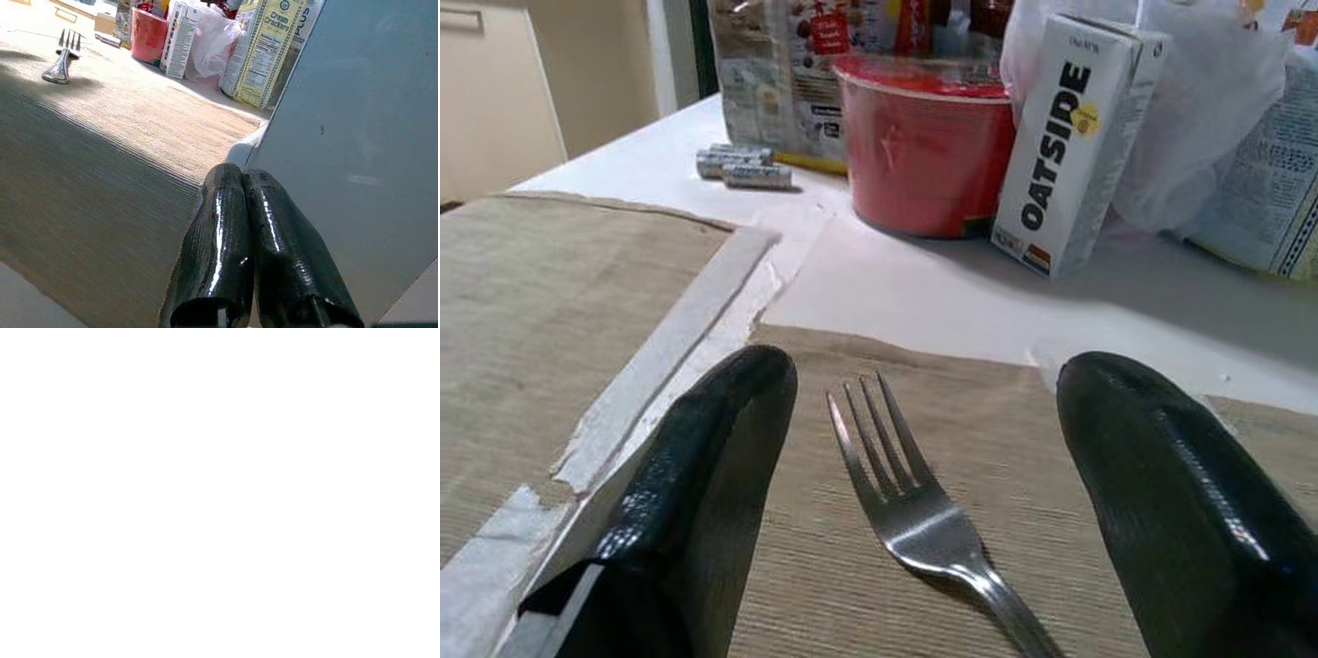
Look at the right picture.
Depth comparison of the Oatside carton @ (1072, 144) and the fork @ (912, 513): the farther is the Oatside carton.
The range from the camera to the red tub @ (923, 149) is 287 mm.
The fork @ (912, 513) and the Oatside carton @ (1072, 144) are 183 mm apart.
